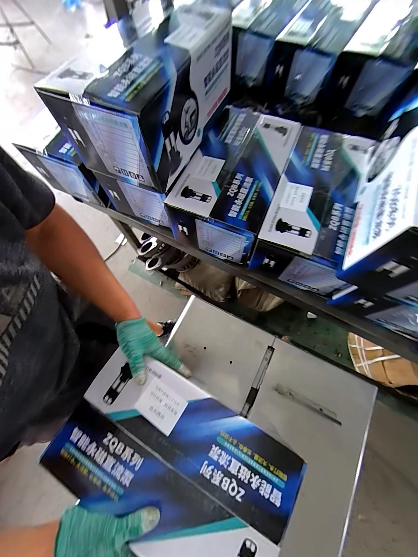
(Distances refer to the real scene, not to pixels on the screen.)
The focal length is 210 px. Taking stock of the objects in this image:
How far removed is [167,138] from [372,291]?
50.3 cm

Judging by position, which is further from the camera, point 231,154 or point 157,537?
point 231,154

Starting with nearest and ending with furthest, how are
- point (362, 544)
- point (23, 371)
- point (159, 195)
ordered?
point (23, 371) → point (159, 195) → point (362, 544)

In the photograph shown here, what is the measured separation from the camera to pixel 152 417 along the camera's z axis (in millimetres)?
374

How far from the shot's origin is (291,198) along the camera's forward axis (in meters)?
0.498

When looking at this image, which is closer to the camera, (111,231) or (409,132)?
(409,132)

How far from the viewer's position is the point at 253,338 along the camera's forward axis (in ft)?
1.962

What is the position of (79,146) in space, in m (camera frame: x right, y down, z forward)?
(-0.283, -0.289, 0.462)

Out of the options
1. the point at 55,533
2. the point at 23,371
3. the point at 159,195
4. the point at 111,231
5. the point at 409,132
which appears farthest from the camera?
the point at 111,231

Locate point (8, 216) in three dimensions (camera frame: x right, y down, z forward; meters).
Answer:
(-0.214, -0.066, 0.224)

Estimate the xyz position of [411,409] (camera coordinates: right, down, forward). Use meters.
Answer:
(1.071, 0.693, 1.114)

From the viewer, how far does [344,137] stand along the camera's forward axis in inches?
22.77

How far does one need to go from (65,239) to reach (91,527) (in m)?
0.436

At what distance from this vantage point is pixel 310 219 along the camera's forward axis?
46.6 cm

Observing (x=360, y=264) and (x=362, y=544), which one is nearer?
(x=360, y=264)

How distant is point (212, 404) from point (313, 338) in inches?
43.37

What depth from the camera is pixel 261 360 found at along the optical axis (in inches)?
22.84

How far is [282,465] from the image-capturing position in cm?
35.4

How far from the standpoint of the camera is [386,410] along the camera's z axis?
1124 millimetres

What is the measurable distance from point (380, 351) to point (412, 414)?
430 mm

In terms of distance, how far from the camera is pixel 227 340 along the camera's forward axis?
0.604 meters

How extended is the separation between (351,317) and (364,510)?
1.118 metres

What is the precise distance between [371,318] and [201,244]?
0.483 meters
